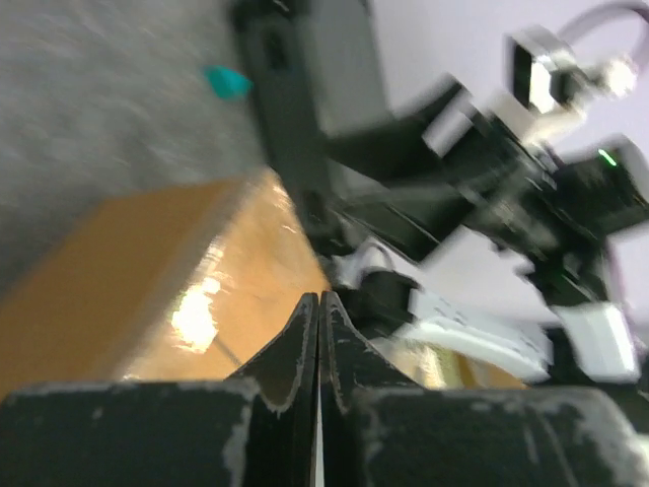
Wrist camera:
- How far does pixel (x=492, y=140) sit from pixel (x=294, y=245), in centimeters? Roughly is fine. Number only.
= 14
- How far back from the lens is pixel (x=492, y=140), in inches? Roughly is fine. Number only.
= 11
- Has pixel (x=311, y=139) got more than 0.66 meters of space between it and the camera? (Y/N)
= N.
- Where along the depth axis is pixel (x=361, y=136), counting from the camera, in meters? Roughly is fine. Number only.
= 0.34
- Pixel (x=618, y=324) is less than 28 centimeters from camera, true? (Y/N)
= N.
